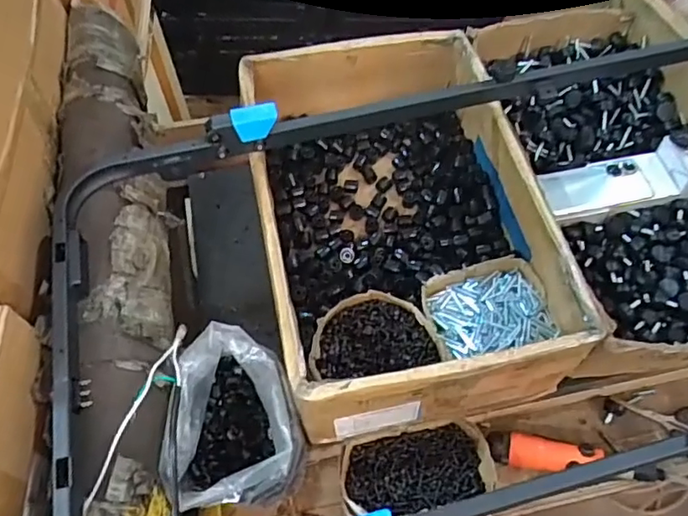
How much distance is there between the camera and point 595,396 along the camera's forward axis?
0.811m

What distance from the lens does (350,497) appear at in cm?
67.9

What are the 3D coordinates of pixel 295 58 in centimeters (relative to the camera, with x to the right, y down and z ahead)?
(-7.2, -29.7, 87.7)

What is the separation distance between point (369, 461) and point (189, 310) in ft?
1.227

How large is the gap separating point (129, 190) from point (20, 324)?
211mm

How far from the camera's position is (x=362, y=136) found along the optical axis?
0.976 metres

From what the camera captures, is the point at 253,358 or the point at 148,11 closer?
the point at 253,358

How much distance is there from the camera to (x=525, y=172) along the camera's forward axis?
754 millimetres

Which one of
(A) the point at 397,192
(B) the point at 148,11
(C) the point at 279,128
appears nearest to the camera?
(C) the point at 279,128

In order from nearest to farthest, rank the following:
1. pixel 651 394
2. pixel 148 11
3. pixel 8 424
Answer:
pixel 8 424 → pixel 651 394 → pixel 148 11

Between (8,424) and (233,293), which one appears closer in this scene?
(8,424)

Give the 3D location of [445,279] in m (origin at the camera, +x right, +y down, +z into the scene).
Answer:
(0.135, 0.028, 0.781)

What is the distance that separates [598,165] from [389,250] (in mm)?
339

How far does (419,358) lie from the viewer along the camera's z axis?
2.395ft

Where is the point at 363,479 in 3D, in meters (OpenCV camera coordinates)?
(0.023, 0.264, 0.702)

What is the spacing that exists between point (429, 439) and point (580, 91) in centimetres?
64.5

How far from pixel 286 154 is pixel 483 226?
1.075 ft

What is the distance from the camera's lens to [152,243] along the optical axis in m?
0.713

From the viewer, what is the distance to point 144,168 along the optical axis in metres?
0.724

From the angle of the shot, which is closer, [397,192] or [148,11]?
[397,192]

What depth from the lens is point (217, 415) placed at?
0.698m

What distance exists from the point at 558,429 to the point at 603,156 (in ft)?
1.403

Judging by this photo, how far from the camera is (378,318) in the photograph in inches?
30.00
